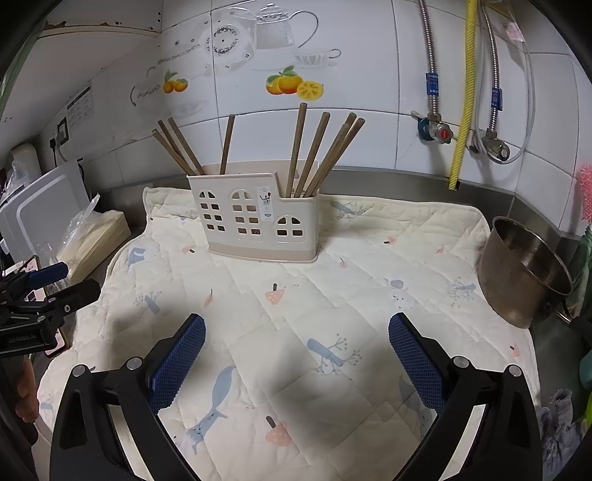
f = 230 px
From the viewpoint of this shot, is point 263,343 under 10 cm away?
no
How far is point 263,343 away from point 437,375?
roughly 20.4 cm
camera to point 254,169 distance pls
roughly 33.5 cm
